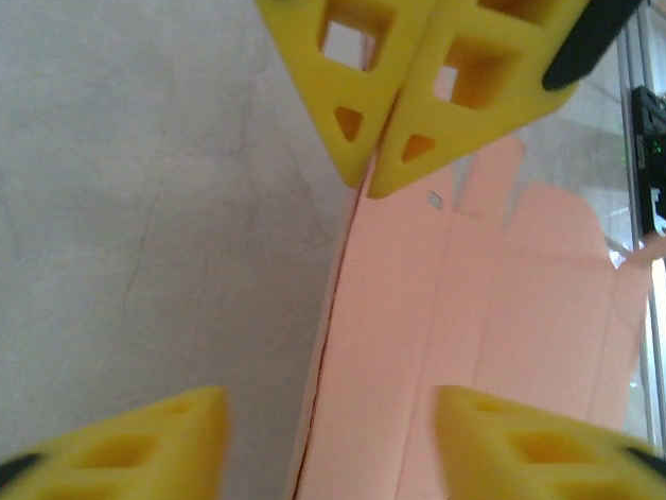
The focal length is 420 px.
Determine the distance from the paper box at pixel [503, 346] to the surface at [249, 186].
18.4cm
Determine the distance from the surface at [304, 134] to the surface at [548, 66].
20.2cm
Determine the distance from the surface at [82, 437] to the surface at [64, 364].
12.2cm
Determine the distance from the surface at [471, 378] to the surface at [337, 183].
14.1cm
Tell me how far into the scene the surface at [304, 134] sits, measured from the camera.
The depth is 25.6cm.
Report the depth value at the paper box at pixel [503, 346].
It's roughly 26.4cm from the lens.
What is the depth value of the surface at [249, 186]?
22.9cm.
